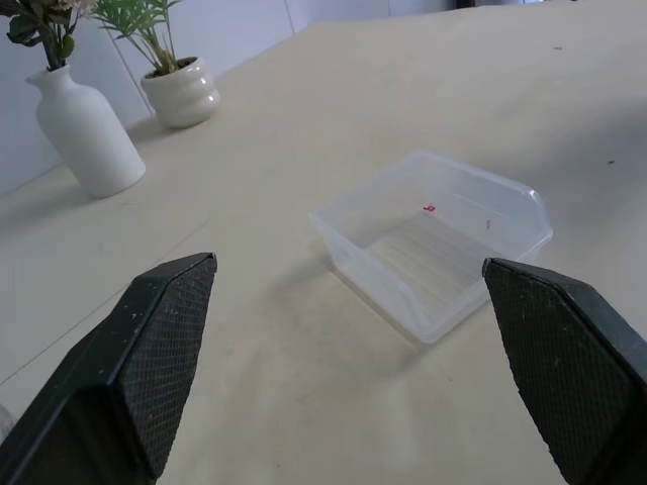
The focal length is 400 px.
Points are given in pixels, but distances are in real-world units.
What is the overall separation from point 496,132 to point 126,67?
0.581m

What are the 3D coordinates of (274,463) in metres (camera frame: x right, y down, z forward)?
(-0.023, 0.101, 0.182)

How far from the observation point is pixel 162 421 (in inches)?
2.71

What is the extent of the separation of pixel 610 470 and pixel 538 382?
18 mm

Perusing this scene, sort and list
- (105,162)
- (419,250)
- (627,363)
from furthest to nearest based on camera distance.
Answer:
(105,162) > (419,250) > (627,363)

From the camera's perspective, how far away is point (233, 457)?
0.189 metres

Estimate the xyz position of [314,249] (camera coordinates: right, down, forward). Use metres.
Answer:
(-0.006, 0.004, 0.299)

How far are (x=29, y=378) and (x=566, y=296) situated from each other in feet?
1.092

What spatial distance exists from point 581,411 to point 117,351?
0.248 ft

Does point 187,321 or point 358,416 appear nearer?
point 187,321

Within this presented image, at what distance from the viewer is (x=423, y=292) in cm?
23.8

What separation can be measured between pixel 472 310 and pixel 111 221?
1.291ft

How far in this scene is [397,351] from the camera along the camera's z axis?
0.212 meters

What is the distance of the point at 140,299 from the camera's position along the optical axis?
0.071 meters

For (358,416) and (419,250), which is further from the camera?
(419,250)

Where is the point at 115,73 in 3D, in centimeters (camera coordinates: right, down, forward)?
(-33.3, -27.5, 63.2)

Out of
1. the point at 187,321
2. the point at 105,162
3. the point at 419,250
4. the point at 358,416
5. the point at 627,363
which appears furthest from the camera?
the point at 105,162

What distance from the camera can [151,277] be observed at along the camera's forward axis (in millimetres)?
79

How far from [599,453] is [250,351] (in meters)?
0.200

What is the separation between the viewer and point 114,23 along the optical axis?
49.7cm

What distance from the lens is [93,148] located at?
1.479ft

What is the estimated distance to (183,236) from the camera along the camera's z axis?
14.61 inches

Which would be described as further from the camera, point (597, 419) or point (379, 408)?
point (379, 408)
